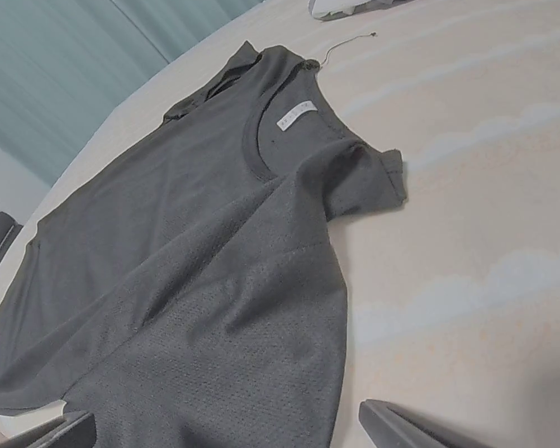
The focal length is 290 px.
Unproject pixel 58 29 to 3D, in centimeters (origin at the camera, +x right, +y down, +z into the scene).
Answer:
(-120.0, -121.0, 122.8)

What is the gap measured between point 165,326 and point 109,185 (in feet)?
1.040

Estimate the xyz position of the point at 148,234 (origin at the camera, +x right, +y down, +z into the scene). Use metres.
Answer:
(-0.100, 0.006, 0.208)

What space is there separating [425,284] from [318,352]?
4.6cm

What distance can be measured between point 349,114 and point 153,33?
66.03 inches

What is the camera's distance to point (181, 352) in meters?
0.115

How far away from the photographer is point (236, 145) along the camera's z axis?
0.234 meters

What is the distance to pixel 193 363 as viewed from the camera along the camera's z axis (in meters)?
0.109

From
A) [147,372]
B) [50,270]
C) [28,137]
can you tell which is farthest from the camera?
[28,137]

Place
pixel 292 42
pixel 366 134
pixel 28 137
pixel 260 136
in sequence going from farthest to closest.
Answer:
pixel 28 137, pixel 292 42, pixel 260 136, pixel 366 134

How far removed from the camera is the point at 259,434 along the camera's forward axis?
81 millimetres

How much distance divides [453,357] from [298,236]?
2.84 inches

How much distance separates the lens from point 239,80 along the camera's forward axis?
0.334 m

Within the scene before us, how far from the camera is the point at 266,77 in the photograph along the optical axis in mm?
282

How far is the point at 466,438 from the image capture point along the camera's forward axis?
0.060m

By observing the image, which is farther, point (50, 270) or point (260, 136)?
point (50, 270)

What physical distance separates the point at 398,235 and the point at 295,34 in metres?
0.388

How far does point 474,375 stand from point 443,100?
147 mm

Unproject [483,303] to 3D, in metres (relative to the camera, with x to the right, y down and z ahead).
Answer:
(0.069, 0.023, 0.086)

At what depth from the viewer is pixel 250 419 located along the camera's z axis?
0.086m

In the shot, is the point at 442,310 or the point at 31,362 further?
the point at 31,362

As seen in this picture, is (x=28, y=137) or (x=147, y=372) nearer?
(x=147, y=372)

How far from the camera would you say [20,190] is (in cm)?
184.8
